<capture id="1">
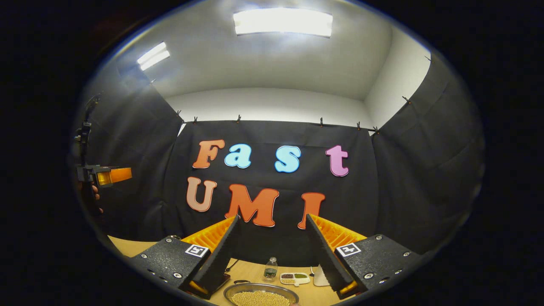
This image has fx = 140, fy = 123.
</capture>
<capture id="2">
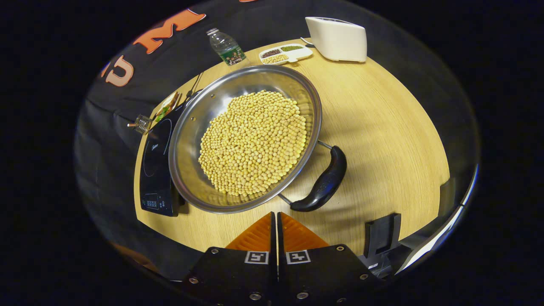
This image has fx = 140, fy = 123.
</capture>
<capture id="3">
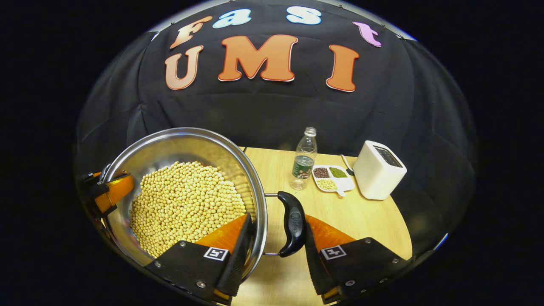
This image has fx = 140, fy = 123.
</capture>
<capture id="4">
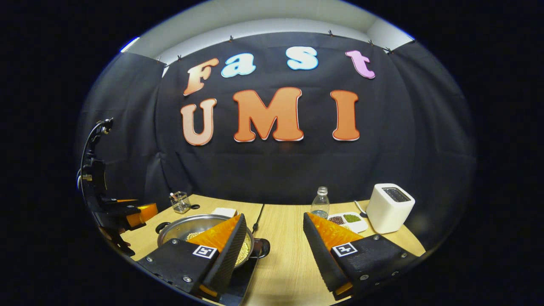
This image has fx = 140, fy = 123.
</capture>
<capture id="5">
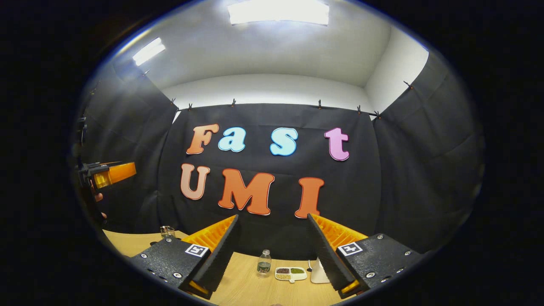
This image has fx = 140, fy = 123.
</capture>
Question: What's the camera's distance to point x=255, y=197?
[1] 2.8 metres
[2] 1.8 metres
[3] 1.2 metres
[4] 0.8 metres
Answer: [4] 0.8 metres

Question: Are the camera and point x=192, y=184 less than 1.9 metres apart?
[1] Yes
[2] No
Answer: [1] Yes

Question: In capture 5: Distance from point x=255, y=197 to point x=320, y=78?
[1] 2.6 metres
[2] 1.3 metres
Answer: [1] 2.6 metres

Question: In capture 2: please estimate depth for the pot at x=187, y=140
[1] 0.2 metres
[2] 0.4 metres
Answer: [1] 0.2 metres

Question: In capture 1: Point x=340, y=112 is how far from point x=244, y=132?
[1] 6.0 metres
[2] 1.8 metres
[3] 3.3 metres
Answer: [2] 1.8 metres

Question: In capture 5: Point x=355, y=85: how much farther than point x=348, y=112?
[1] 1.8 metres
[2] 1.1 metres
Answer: [2] 1.1 metres

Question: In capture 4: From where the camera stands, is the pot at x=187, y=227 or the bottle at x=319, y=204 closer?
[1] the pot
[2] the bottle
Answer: [1] the pot

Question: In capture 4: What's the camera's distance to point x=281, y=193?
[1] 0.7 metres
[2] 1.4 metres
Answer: [1] 0.7 metres

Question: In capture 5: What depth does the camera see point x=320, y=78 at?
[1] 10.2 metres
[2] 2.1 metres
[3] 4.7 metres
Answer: [2] 2.1 metres

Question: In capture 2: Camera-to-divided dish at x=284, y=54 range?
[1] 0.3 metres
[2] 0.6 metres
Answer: [1] 0.3 metres

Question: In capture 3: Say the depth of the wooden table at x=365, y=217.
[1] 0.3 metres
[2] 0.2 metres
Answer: [1] 0.3 metres

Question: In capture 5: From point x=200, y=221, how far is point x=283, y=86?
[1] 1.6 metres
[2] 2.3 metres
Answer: [2] 2.3 metres

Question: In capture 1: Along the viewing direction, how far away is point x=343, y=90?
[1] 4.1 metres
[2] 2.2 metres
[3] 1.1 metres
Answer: [2] 2.2 metres

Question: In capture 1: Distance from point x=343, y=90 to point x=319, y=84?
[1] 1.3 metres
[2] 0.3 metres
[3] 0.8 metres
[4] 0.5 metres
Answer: [4] 0.5 metres

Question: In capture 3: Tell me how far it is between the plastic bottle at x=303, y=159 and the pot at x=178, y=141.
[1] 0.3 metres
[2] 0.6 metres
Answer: [1] 0.3 metres

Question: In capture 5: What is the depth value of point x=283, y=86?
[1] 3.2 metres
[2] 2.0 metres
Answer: [2] 2.0 metres

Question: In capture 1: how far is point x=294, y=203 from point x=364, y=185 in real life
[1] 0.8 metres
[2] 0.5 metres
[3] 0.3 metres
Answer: [2] 0.5 metres

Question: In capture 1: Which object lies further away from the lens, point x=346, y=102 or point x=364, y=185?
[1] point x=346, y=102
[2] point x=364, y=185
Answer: [1] point x=346, y=102

